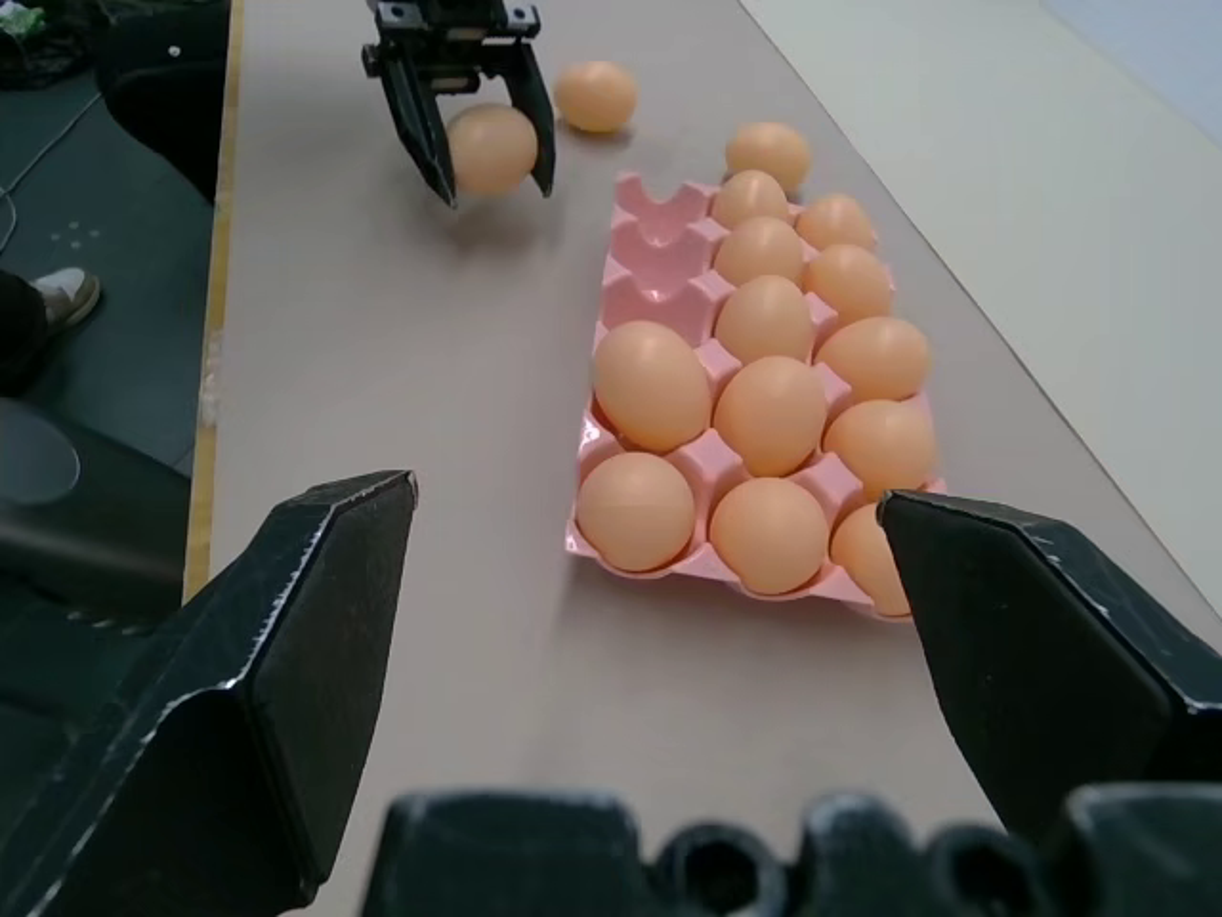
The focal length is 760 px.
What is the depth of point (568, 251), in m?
0.38
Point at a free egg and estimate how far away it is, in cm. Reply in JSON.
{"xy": [594, 96], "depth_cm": 43.0}
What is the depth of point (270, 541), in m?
0.07
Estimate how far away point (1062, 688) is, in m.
0.07
